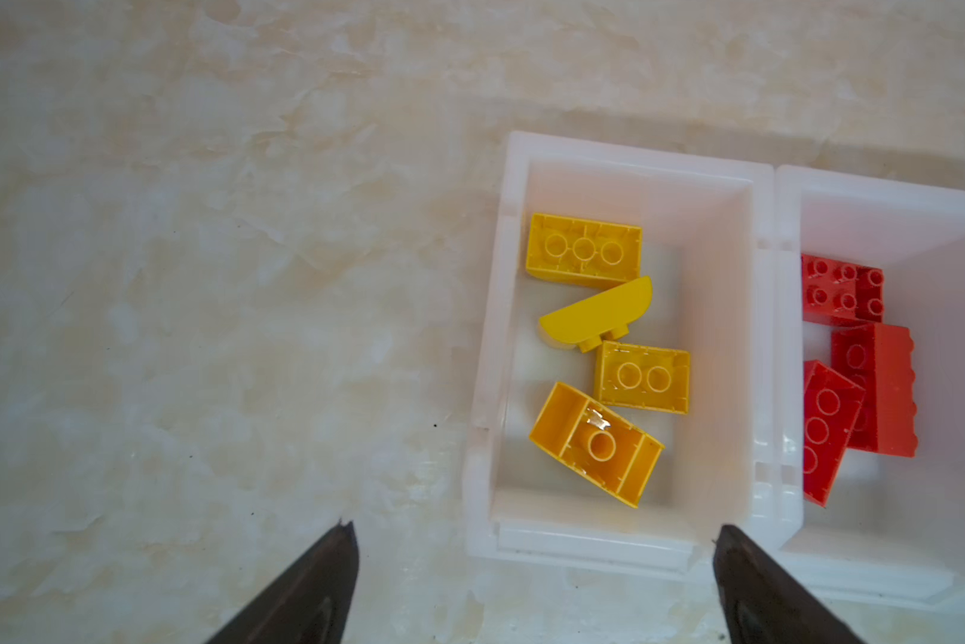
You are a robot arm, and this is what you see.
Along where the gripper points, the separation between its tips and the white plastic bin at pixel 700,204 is 0.14 metres.
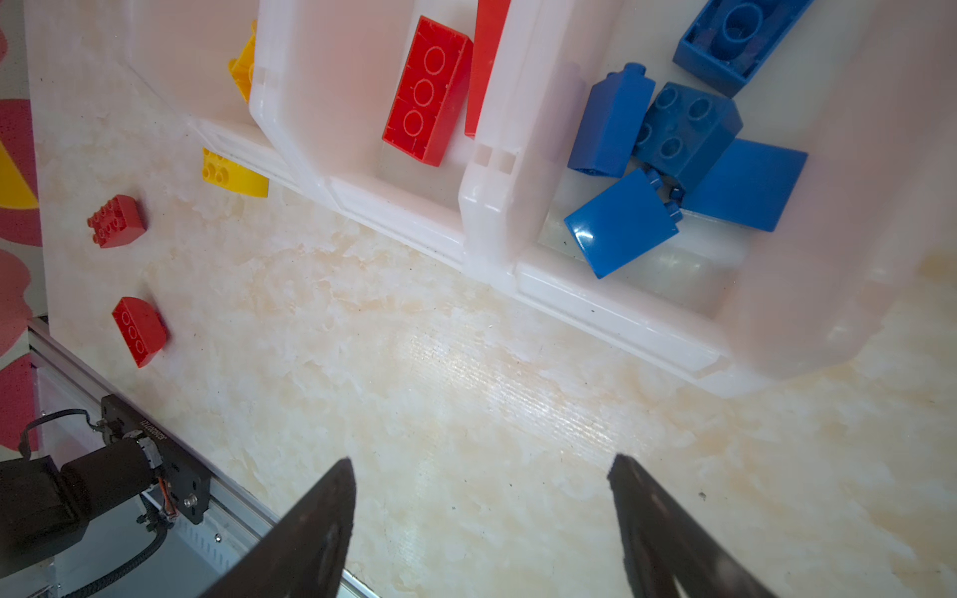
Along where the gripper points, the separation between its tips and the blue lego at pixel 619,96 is 0.10 metres.
